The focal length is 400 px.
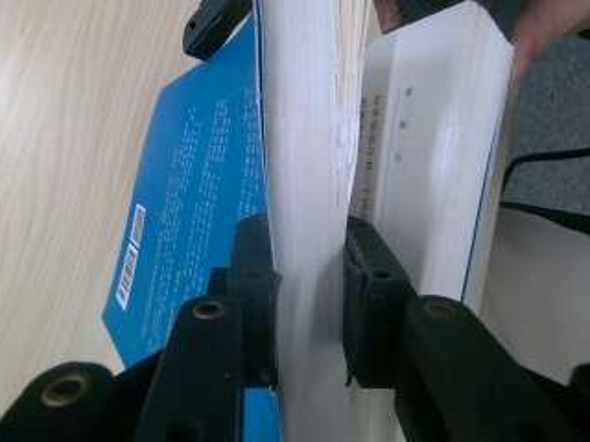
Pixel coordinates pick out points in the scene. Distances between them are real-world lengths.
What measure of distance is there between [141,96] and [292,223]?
11.77 inches

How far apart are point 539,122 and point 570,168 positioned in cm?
12.8

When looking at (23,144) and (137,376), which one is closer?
(137,376)

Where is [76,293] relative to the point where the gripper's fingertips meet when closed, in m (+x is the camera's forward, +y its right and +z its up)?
(0.189, -0.173, -0.050)

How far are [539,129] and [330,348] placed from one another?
1.088 meters

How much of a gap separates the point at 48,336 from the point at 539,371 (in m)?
0.408

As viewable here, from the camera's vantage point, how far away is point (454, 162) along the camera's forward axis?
107 millimetres

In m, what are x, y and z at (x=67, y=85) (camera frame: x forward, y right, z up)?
(0.337, -0.201, 0.120)

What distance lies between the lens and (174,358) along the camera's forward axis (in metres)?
0.059

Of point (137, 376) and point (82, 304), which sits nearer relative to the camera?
point (137, 376)

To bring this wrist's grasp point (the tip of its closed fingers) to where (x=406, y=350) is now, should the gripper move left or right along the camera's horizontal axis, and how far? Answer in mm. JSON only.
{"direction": "right", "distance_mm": 20}

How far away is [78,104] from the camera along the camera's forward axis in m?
0.333

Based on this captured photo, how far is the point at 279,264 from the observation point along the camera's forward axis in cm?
8.7

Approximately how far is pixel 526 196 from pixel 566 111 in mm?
235

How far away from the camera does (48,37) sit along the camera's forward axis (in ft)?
1.135

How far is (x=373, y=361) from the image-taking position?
0.081 meters

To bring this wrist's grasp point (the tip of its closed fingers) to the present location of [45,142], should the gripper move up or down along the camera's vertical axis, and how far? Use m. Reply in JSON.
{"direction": "up", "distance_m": 0.075}

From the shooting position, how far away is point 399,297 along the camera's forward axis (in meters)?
0.078

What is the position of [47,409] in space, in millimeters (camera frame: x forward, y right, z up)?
(50, -33, -25)

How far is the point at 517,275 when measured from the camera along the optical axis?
36.8cm

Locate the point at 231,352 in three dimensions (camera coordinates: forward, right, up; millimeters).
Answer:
(61, -10, -20)

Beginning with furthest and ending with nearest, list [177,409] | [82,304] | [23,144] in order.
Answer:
[23,144]
[82,304]
[177,409]

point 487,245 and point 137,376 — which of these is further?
point 487,245

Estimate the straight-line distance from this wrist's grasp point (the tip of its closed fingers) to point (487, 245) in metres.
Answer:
0.237

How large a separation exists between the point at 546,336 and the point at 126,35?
449 mm

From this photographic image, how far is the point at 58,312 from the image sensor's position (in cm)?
30.0

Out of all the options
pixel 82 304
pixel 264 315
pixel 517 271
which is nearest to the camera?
pixel 264 315
